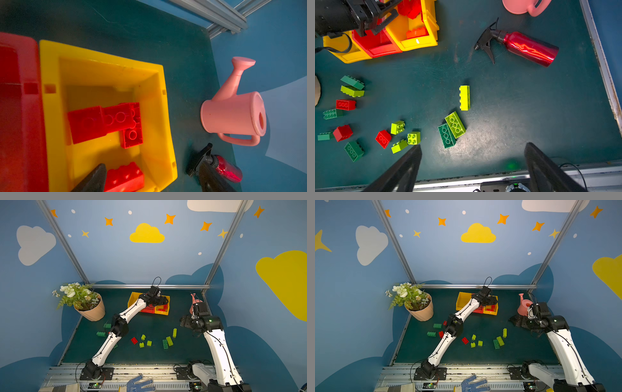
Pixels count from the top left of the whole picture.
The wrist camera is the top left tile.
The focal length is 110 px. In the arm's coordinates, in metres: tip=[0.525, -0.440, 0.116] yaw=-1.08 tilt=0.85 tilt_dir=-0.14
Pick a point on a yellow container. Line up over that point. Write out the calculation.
Yellow container: at (49, 66)
Spot straight below the gripper: (118, 146)
Error right in the picture ≈ -0.077 m
Error up in the picture ≈ 0.072 m
Picture right, in the arm's axes = (cos(yaw), sin(yaw)) = (cos(-1.08), sin(-1.08)) = (0.471, -0.882)
Picture up, in the arm's axes = (-sin(yaw), cos(yaw)) = (0.882, 0.471)
Move = error right * picture right + error up * picture up = -0.077 * (0.471, -0.882) + 0.072 * (0.882, 0.471) = (0.027, 0.102) m
Target = tip + move = (0.525, -0.440) + (0.027, 0.102) = (0.552, -0.338) m
Length of the move = sqrt(0.027^2 + 0.102^2) = 0.106 m
Already lined up (within 0.02 m)? 0.106 >= 0.02, so no
